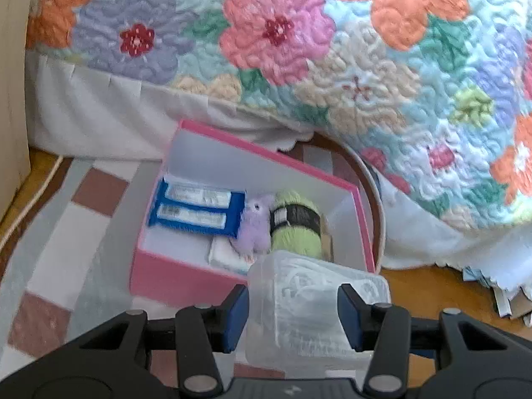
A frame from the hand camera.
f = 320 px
Question: If the photo were a map with north at the top, would the blue packet @ (195, 209) be south of the white bed skirt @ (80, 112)?
Answer: Yes

Question: Would lifting the white bed skirt straight up in the picture leave it on the left side of the image?
Answer: Yes

Question: Which side of the image centre is crowded by the pink box @ (172, 270), right or left?
Answer: Left

Question: Suppose someone pokes the pink box @ (172, 270) so it slides right in the picture; does it go away from the centre or toward the centre of the frame?
Answer: Toward the centre

Question: In photo terms, if a rope tied to the white bed skirt is pulled leftwards, does the white bed skirt move away from the centre or toward the centre?
Answer: Away from the centre

